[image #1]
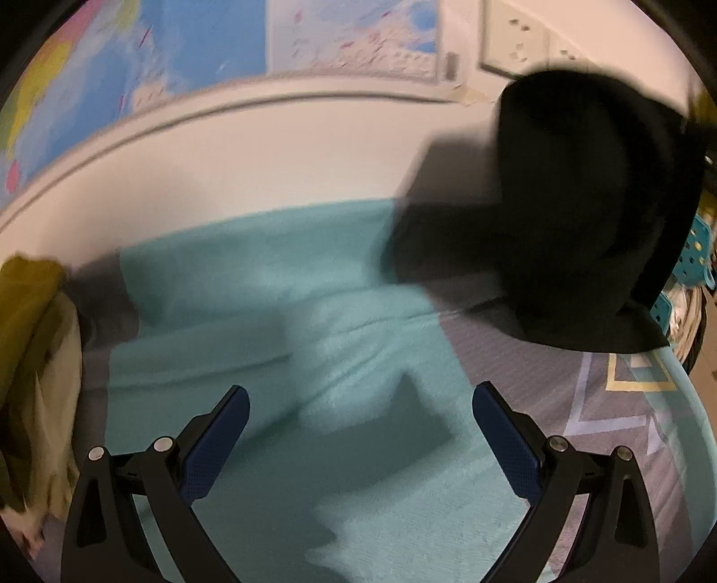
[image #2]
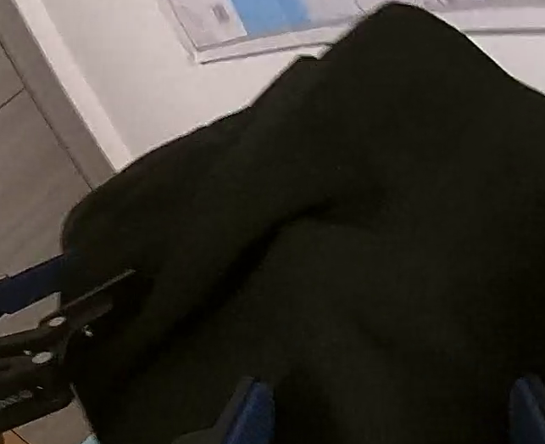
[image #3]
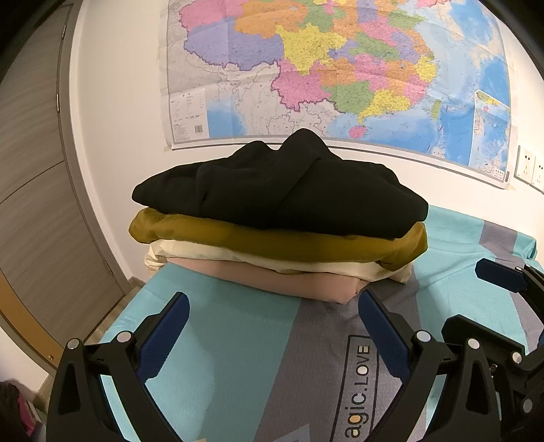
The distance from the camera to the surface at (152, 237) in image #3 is 11.6 in.
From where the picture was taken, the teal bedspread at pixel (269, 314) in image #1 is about 7.0 in away.
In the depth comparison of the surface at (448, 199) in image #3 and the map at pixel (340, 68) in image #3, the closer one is the map at pixel (340, 68) in image #3.
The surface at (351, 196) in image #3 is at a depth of 8.1 in.
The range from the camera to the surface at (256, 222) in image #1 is 7.8 in.
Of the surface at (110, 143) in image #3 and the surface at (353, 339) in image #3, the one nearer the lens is the surface at (353, 339) in image #3.
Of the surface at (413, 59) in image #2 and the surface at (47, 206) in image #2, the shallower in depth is the surface at (413, 59) in image #2.
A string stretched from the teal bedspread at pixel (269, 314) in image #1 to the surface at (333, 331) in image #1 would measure 1.8 in.
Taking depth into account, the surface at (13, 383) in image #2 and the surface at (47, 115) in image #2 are 45.9 in apart.
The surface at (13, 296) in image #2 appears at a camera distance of 10.0 in.
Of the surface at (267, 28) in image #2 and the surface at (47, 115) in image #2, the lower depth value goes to the surface at (267, 28) in image #2.
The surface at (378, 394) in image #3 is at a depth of 5.5 in.
